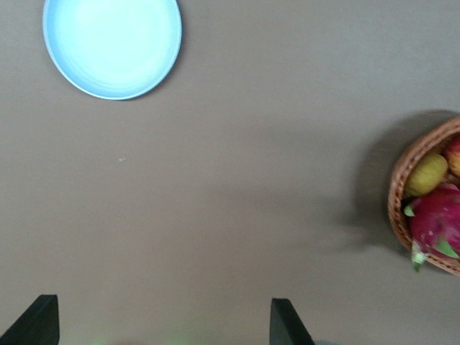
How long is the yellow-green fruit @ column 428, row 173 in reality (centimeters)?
It comes to about 7.0 cm.
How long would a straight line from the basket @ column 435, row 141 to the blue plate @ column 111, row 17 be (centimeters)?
Roughly 50.1 cm.
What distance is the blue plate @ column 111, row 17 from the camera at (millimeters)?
Estimated at 522 mm.
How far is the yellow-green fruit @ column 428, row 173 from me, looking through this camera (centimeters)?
Around 52.6 cm.
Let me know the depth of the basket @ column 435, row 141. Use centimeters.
Around 51.2 cm.
